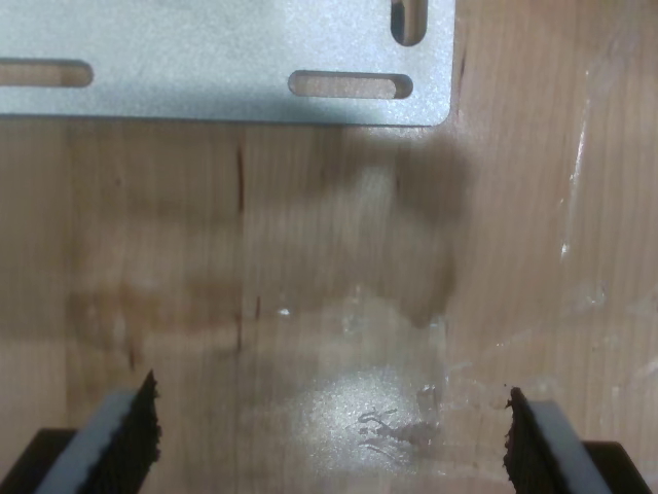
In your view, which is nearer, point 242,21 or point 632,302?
point 242,21

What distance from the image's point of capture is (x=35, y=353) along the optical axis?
16.5cm

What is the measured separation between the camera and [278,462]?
18.1cm

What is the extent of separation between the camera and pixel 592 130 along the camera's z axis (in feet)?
0.581

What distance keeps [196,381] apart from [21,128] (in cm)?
7.9

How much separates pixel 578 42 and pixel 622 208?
0.049 metres

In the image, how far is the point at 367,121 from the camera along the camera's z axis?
162 mm

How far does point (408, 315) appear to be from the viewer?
179 millimetres

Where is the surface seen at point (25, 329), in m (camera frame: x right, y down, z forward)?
(-0.080, 0.022, 0.163)

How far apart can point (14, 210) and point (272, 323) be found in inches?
2.81

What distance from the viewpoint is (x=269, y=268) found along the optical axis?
170 mm

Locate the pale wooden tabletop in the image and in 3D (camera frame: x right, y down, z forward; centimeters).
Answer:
(186,268), at (-4.0, 0.6, 16.6)

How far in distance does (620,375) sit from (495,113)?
9.0cm

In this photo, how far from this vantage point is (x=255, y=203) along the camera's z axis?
0.166 meters

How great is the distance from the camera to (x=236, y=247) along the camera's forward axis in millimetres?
168

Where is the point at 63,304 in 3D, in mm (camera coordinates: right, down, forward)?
(-71, 15, 163)

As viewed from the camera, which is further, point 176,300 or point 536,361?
point 536,361
